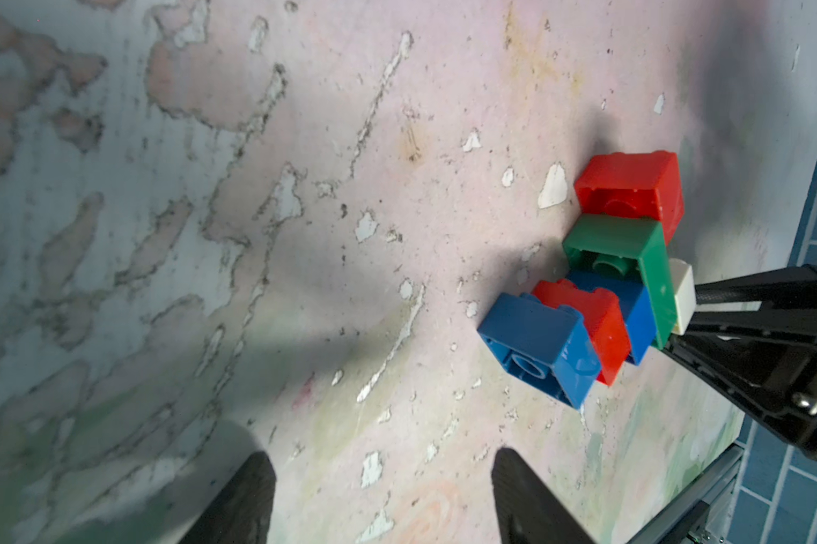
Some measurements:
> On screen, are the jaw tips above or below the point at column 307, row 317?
Below
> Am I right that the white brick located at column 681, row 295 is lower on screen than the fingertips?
No
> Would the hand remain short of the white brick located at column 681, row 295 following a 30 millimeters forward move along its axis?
Yes
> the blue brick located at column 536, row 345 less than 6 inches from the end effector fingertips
Yes
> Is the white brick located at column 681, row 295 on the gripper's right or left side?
Right
